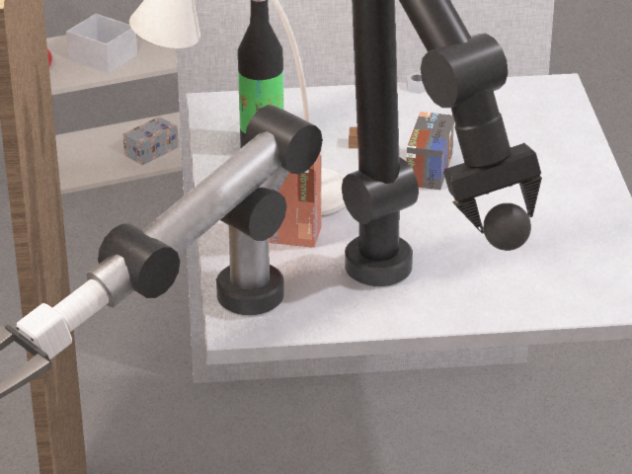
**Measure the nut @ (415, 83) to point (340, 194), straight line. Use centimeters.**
about 39 cm

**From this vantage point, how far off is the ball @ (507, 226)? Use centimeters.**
about 258 cm

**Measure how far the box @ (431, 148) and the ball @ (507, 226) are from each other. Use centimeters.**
about 53 cm

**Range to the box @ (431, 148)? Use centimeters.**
about 309 cm

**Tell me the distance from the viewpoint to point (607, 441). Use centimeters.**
about 394 cm

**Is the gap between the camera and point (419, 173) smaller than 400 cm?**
yes

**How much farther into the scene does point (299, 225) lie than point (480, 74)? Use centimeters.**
about 46 cm

